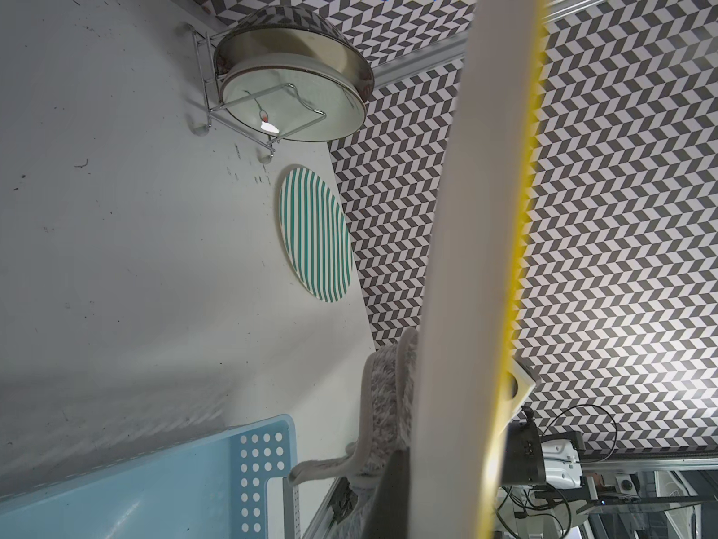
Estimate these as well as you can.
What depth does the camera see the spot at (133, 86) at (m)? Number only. 0.369
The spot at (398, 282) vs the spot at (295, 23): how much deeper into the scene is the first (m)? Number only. 0.442
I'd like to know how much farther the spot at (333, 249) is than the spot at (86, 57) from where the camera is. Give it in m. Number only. 0.373
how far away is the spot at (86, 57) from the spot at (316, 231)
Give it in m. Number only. 0.377
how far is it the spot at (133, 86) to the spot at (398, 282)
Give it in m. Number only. 0.572
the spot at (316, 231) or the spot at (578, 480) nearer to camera spot at (578, 480)
